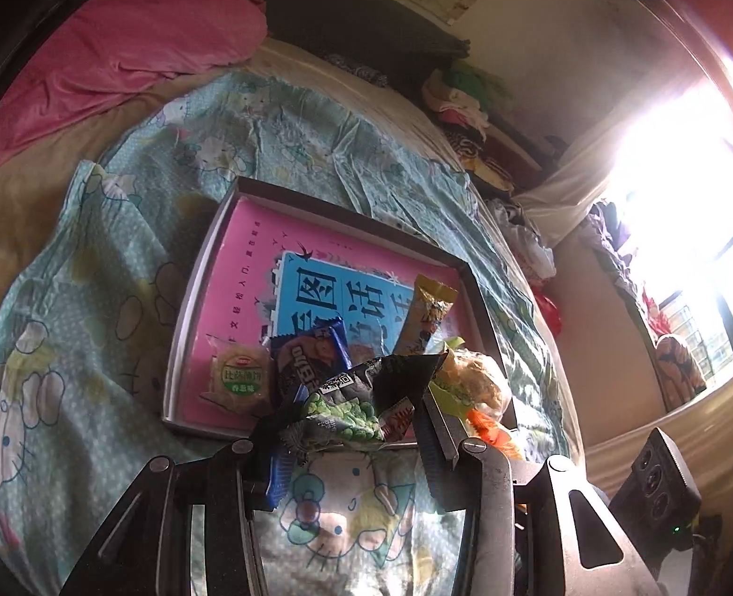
### Compared to the dark pea snack packet at (355, 408), how much farther from the lens is the shallow box at (197, 295)? (in inches)
3.7

### Measure the straight-line distance from the yellow stick snack at (426, 316) to the round green-labelled biscuit pack at (237, 377). (in inches)
5.5

### Does the round green-labelled biscuit pack at (237, 377) lie farther from the camera than the yellow stick snack at (426, 316)? Yes or no?
no

